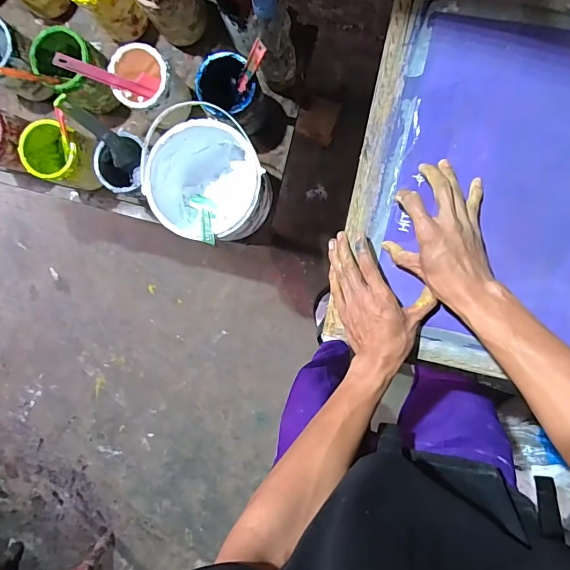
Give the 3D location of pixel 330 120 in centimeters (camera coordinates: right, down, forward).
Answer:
(14.3, -51.7, 126.7)

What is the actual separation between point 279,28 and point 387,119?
0.257m

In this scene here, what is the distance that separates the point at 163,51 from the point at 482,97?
2.129 ft

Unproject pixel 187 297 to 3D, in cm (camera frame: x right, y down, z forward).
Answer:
(-34.5, 4.5, 142.9)

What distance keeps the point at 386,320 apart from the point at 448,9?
0.369 metres

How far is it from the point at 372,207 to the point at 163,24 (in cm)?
54.6

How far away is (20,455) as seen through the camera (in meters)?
1.696

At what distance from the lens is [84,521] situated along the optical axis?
1.681m

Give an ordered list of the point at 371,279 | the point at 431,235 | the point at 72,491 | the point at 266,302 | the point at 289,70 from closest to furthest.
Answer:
the point at 431,235 < the point at 371,279 < the point at 289,70 < the point at 266,302 < the point at 72,491

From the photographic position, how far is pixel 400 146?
49.7 centimetres

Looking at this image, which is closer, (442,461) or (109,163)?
(442,461)

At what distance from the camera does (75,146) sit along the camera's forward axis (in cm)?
71.7

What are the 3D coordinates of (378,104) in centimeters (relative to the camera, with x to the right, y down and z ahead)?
(11.5, -22.2, 49.6)

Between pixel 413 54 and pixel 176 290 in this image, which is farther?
pixel 176 290

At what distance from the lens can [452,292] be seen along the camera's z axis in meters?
0.435

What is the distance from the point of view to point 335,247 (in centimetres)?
51.6

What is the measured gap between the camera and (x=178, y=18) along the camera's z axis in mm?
717

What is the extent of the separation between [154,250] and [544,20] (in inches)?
48.46

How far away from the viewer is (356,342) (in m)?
0.505

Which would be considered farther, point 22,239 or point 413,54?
point 22,239

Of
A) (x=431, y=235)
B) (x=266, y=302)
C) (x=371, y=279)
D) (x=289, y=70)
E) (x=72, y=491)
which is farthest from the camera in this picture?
(x=72, y=491)

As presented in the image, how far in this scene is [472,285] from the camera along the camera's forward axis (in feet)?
1.404

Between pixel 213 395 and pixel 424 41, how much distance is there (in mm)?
1270
